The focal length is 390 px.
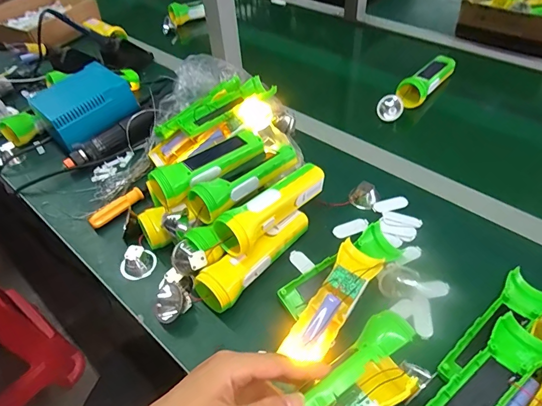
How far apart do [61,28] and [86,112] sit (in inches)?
19.13

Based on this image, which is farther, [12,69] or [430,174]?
[12,69]

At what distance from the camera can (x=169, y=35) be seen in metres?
1.059

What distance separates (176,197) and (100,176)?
21.3cm

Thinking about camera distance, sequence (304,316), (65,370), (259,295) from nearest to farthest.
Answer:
(304,316) → (259,295) → (65,370)

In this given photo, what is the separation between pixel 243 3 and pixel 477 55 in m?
0.808

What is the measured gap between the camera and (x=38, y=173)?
67.3 centimetres

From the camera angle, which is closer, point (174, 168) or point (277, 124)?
point (174, 168)

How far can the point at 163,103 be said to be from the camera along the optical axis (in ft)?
2.124

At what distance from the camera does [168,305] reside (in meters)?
0.442

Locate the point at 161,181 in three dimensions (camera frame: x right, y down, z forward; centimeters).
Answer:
(-14.2, -2.8, 50.0)

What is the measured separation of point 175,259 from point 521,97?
2.870ft

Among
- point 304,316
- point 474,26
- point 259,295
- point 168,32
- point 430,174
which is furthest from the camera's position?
point 168,32

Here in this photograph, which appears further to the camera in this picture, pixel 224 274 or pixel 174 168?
pixel 174 168

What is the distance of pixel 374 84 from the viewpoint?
1153mm

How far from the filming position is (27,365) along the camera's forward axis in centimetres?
103.2

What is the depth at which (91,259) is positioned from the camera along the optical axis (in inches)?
20.56

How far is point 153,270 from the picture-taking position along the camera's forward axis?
0.496 metres

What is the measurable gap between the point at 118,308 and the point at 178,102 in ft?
2.811

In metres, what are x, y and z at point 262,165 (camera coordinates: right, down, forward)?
(-0.011, -0.051, 0.526)

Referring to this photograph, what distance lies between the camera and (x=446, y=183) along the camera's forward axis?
55.2 cm

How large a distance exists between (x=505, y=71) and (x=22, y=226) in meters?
1.536

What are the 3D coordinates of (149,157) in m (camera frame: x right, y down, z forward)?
(-0.201, -0.076, 0.638)
